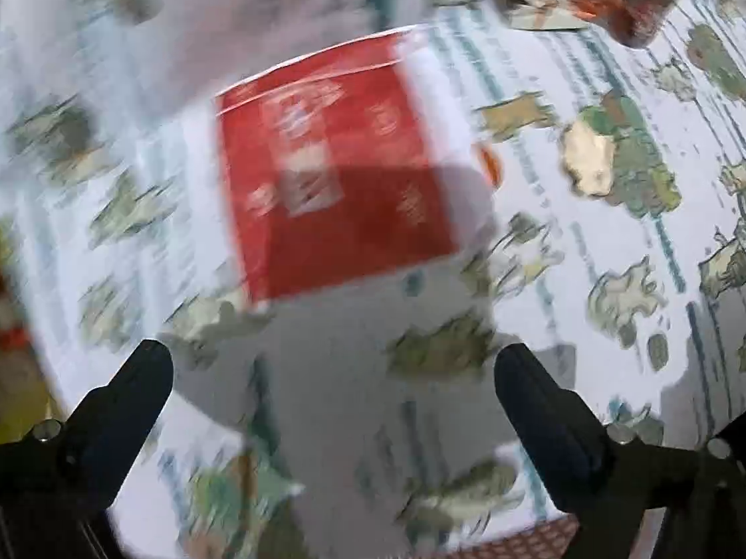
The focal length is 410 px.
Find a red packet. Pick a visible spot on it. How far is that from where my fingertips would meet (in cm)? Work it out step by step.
Where the fingertips would meet: pixel (329, 336), depth ≈ 13.1 cm
Red packet: pixel (334, 192), depth ≈ 17.8 cm
Forward = object depth - fingertip depth = 17.8 - 13.1 = 4.7 cm
Right of the fingertips ≈ 0.2 cm
Down from the fingertips ≈ -5.1 cm
Straight-line distance = √(forward² + right² + down²) = √(4.7² + 0.2² + (-5.1)²) = 6.9 cm
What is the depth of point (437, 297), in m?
0.167
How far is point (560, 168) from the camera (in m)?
0.177
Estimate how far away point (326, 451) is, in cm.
15.3
